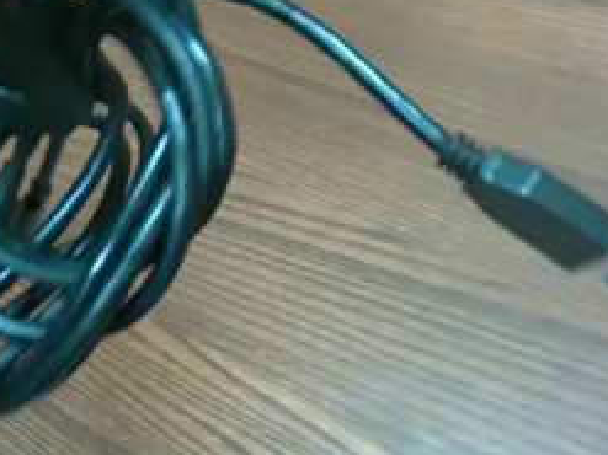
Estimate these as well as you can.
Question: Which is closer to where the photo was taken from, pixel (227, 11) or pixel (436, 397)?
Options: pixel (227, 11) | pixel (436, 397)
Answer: pixel (436, 397)

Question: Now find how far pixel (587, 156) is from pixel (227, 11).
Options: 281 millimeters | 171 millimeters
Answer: 281 millimeters

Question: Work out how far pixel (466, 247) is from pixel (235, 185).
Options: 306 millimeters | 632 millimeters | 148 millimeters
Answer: 148 millimeters

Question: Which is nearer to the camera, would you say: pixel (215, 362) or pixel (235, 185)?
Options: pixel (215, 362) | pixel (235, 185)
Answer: pixel (215, 362)

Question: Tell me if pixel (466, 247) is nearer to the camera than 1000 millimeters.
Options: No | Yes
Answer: Yes

